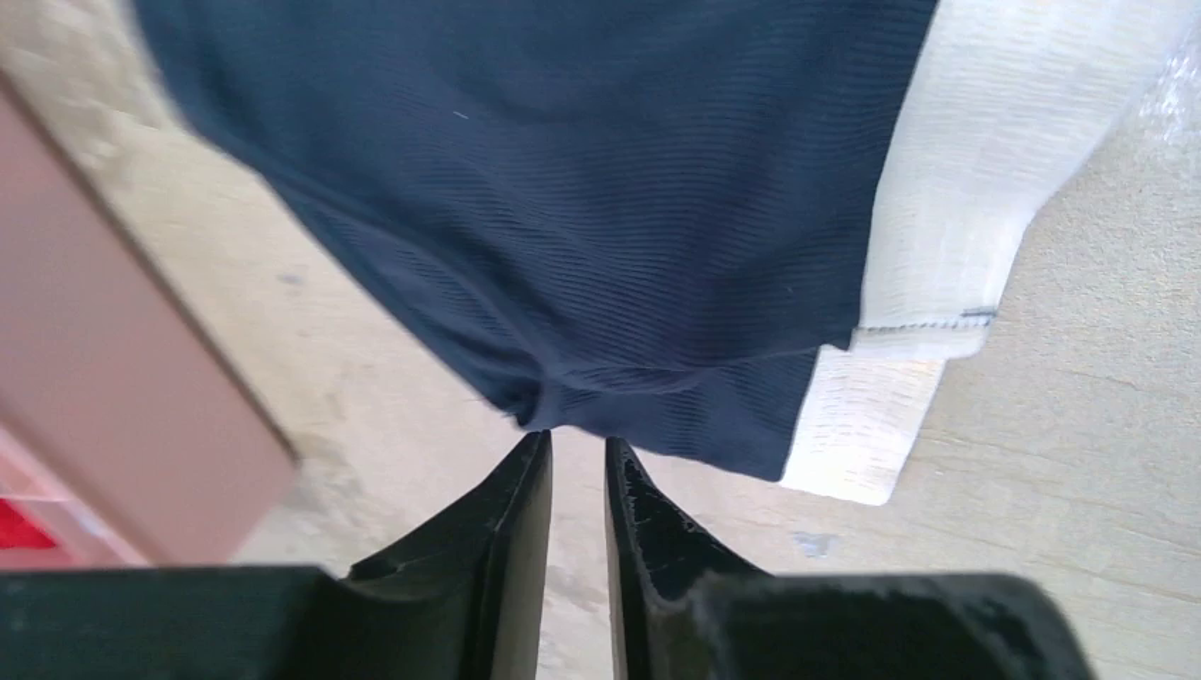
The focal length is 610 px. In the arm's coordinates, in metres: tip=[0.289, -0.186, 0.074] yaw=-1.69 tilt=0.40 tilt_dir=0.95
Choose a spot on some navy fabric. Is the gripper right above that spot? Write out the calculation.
Navy fabric: at (577, 170)
Where the gripper would land: (643, 324)
Gap right in the image: about -0.021 m
Gap up in the image: about 0.045 m
Image right, in the arm's axes = (cos(yaw), sin(yaw)) = (cos(-1.69), sin(-1.69)) = (-0.119, -0.993)
Image up, in the arm's axes = (-sin(yaw), cos(yaw)) = (0.993, -0.119)
Move = gap right * image right + gap up * image up = -0.021 * (-0.119, -0.993) + 0.045 * (0.993, -0.119) = (0.047, 0.015) m
Target = tip + move = (0.289, -0.186) + (0.047, 0.015) = (0.336, -0.171) m
Distance to move = sqrt(0.047^2 + 0.015^2) = 0.049 m
Lined up (within 0.02 m)? 0.049 >= 0.02, so no
